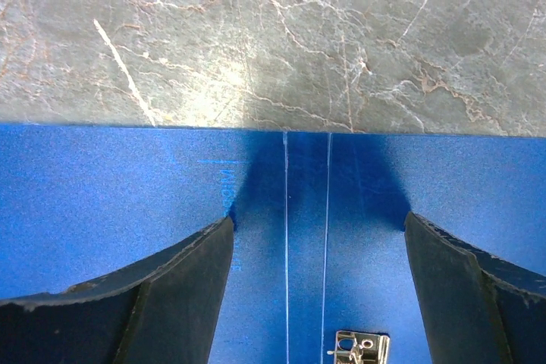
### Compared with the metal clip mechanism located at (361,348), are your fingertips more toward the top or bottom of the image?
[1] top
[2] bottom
[1] top

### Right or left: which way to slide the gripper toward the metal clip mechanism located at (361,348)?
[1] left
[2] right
[2] right

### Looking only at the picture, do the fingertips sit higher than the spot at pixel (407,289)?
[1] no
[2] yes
[2] yes

